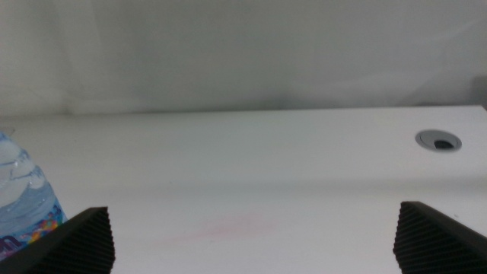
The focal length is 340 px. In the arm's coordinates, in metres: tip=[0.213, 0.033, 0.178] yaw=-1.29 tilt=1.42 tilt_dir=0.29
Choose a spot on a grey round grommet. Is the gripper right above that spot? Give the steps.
Grey round grommet: at (435, 140)
Spot straight below the gripper: below the picture
Error right in the picture ~ 0.252 m
Error up in the picture ~ 0.334 m
Picture right, in the arm's axes = (cos(yaw), sin(yaw)) = (cos(-1.29), sin(-1.29)) = (0.277, -0.961)
Picture up, in the arm's axes = (-sin(yaw), cos(yaw)) = (0.961, 0.277)
Move = error right * picture right + error up * picture up = 0.252 * (0.277, -0.961) + 0.334 * (0.961, 0.277) = (0.391, -0.150) m
Goal = tip + move = (0.213, 0.033) + (0.391, -0.150) = (0.604, -0.117) m
Distance to move = sqrt(0.391**2 + (-0.150)**2) = 0.419 m
Lined up (within 0.02 m)? 0.419 >= 0.02, so no
